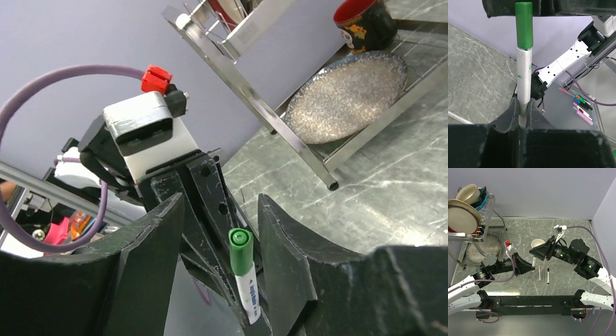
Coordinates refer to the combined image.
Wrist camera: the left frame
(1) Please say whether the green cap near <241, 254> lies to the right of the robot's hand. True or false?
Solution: true
